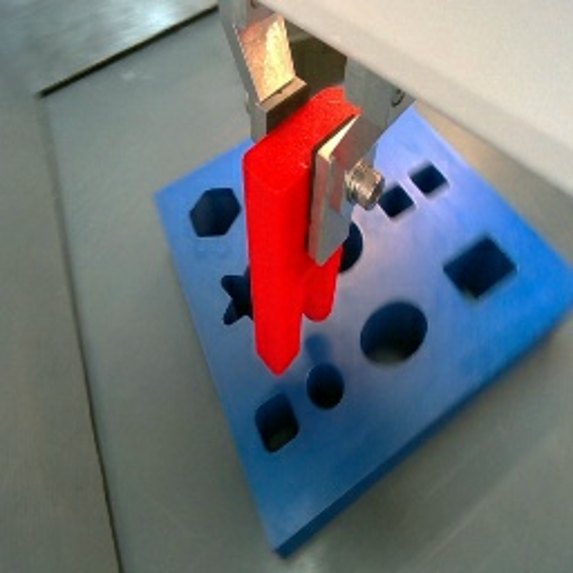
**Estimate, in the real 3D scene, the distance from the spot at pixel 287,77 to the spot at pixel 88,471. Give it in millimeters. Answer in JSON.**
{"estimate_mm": 233}

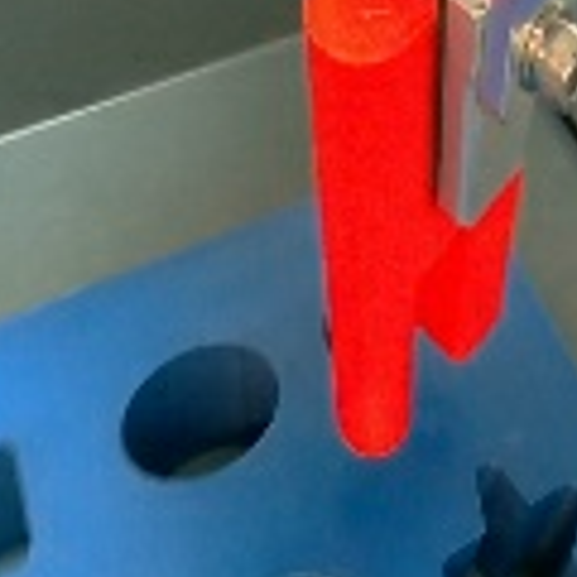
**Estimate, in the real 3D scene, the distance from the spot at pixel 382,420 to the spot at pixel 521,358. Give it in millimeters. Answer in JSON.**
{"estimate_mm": 71}

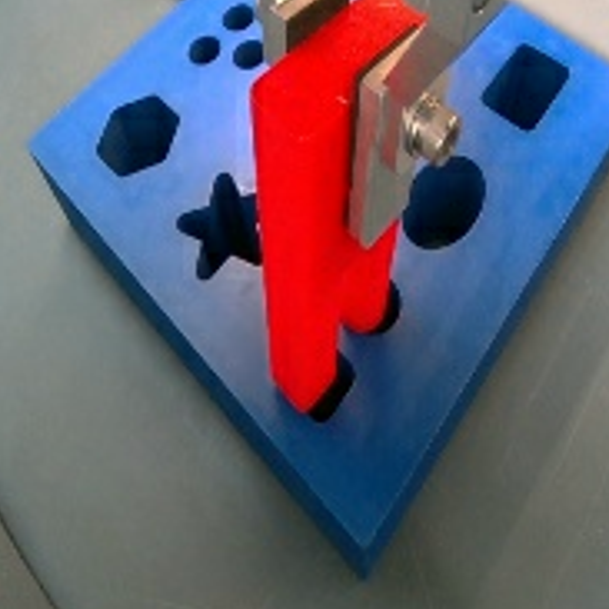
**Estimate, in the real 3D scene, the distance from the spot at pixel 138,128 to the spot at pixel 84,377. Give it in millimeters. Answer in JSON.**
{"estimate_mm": 105}

